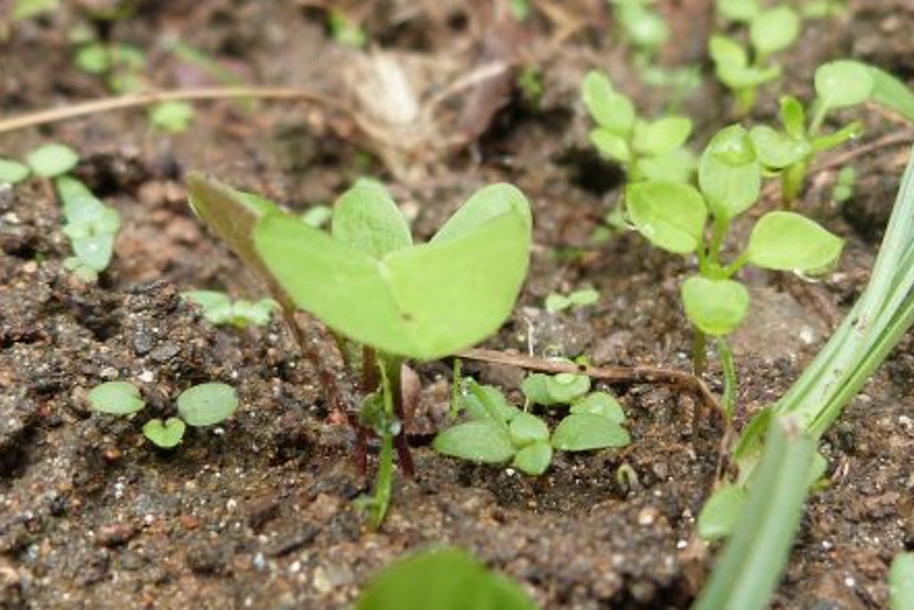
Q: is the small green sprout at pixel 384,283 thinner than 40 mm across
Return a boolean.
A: True
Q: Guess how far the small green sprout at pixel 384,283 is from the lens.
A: Approx. 117 mm
